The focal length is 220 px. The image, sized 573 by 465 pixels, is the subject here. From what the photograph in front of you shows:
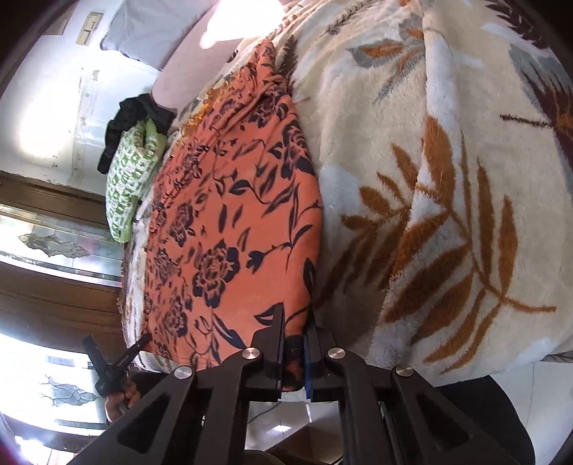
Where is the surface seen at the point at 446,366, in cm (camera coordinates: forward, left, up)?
(7.9, -7.9, -5.8)

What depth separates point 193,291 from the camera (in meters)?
0.225

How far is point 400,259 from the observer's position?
0.307ft

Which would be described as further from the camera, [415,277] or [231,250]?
[231,250]

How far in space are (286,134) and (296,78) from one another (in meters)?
0.118

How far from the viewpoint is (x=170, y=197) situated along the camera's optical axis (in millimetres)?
386

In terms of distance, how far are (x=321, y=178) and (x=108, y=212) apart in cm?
93.9

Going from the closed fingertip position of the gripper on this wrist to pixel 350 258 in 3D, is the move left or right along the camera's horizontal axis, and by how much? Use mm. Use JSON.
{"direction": "right", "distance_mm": 34}

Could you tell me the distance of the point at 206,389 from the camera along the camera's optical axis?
6.1 cm

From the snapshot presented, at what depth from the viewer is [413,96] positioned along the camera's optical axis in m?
0.105

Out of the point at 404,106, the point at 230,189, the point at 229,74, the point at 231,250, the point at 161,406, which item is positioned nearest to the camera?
the point at 161,406

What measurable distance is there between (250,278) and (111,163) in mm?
878

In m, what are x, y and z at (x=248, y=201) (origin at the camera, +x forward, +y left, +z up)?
(0.201, 0.040, 0.048)

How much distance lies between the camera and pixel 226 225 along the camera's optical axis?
0.218m

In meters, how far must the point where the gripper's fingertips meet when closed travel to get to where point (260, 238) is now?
0.070

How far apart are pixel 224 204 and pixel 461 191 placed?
220 millimetres

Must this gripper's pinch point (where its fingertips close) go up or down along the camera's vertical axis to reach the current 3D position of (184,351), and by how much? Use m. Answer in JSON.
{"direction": "down", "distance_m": 0.092}

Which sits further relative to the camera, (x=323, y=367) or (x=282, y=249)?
(x=282, y=249)

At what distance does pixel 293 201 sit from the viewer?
0.156 metres

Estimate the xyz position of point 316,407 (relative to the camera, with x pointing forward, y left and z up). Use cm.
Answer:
(57.2, -8.2, -49.6)

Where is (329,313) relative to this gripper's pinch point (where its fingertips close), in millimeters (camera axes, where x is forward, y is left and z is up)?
(2, -23, -2)

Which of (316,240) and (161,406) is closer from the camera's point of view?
(161,406)

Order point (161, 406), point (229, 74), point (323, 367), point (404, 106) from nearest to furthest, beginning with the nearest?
point (161, 406)
point (323, 367)
point (404, 106)
point (229, 74)

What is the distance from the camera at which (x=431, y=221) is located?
8.1 cm

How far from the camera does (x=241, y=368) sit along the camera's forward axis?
0.069m

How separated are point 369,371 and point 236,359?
0.051 m

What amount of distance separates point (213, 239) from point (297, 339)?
0.560 ft
